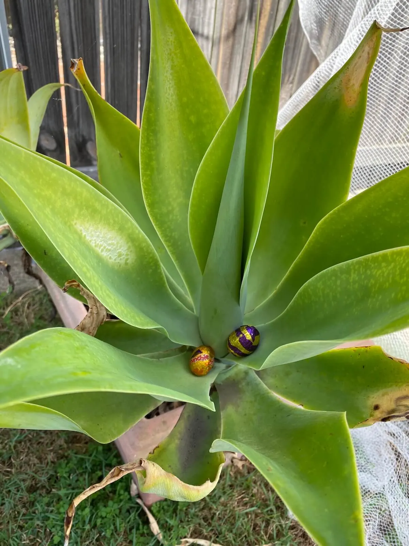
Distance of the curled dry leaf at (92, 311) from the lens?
24 in

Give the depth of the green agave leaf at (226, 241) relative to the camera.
24 in

